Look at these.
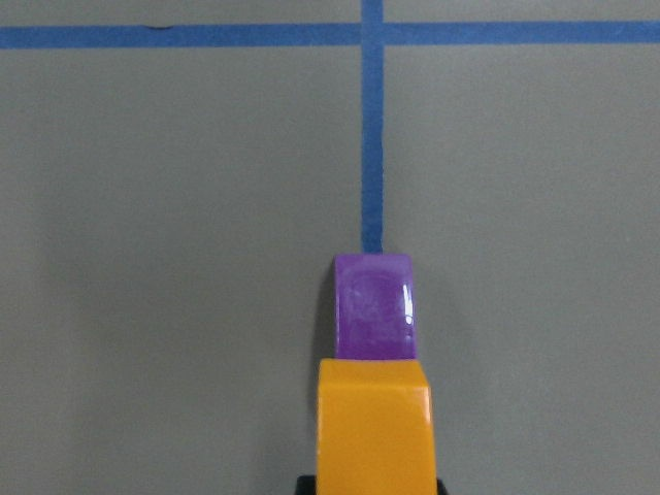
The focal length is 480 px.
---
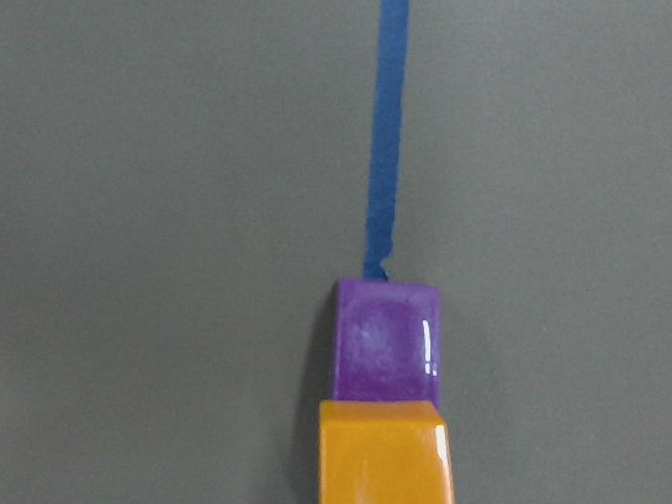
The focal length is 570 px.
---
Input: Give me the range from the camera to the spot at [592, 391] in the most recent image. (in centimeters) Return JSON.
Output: {"result_cm": 19.8}
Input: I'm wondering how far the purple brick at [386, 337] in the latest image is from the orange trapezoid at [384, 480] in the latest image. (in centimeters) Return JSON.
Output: {"result_cm": 5.0}
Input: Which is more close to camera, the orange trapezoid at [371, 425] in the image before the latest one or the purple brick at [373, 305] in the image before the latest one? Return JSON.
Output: {"result": "orange trapezoid"}
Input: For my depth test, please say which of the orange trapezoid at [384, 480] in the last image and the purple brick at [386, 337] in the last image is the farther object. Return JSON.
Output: {"result": "purple brick"}
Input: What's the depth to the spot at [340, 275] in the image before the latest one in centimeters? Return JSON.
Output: {"result_cm": 19.2}
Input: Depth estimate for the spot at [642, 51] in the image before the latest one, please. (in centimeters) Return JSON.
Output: {"result_cm": 21.1}
